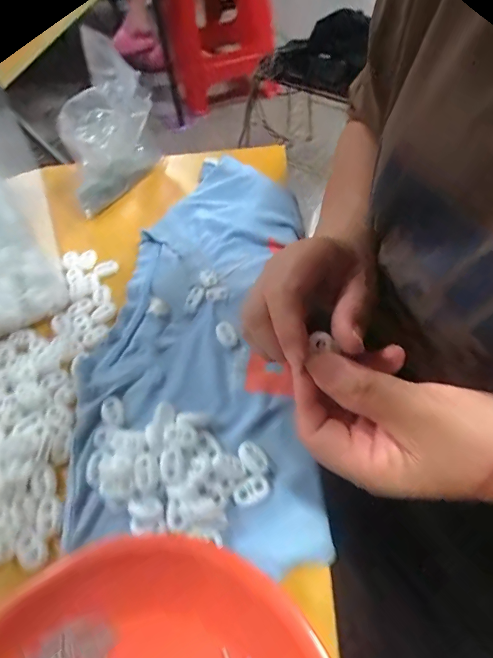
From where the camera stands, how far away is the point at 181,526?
0.214 metres

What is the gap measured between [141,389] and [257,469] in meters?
0.103

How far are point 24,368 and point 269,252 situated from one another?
222 mm

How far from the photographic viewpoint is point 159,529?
21.2 centimetres

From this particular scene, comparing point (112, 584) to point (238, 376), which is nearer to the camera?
point (112, 584)

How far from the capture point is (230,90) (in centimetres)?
204.4

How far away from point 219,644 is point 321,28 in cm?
119.9

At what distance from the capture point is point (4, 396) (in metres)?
0.274

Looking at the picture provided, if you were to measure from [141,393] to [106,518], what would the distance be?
0.082 meters

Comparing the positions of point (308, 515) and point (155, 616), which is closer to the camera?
point (155, 616)

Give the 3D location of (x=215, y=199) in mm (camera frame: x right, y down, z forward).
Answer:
(-31, -133, 379)

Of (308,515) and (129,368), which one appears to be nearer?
(308,515)

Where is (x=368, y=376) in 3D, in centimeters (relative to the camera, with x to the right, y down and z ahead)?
(6.0, 2.3, 18.1)

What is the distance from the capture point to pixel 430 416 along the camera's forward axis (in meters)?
0.180

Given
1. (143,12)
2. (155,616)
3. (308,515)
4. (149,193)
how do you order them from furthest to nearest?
(143,12)
(149,193)
(308,515)
(155,616)

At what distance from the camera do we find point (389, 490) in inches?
6.92

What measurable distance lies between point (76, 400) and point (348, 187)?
28.5 cm

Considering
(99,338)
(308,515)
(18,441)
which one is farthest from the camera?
(99,338)

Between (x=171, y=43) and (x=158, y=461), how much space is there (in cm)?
179.1

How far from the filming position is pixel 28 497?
23.3 cm

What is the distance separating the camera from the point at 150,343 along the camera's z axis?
0.294 metres

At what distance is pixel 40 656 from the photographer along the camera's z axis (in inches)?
7.06

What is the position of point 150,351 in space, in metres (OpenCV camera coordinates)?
(-0.075, 0.017, 0.290)
